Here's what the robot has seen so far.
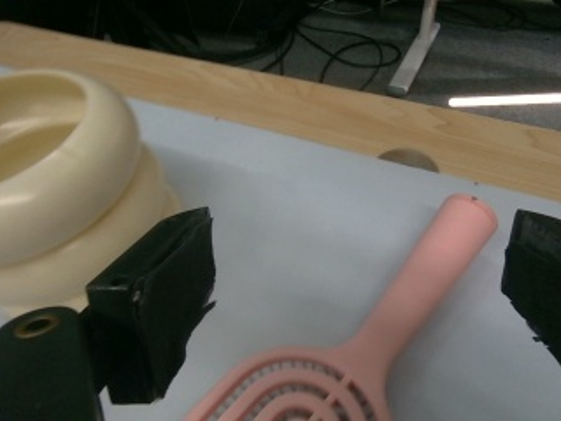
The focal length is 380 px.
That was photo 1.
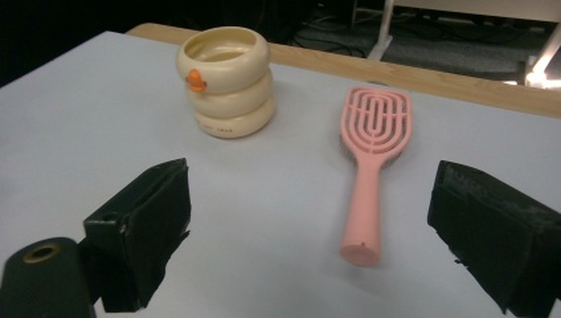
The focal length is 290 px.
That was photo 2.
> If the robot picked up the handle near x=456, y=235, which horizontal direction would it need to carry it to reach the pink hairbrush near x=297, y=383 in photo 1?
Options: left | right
left
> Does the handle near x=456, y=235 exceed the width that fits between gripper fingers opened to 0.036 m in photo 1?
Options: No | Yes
No
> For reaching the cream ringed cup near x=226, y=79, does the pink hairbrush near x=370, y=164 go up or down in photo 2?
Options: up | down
up
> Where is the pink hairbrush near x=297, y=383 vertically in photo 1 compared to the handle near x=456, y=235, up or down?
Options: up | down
down
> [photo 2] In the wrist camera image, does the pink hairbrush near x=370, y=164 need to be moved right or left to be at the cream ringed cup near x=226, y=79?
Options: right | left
left
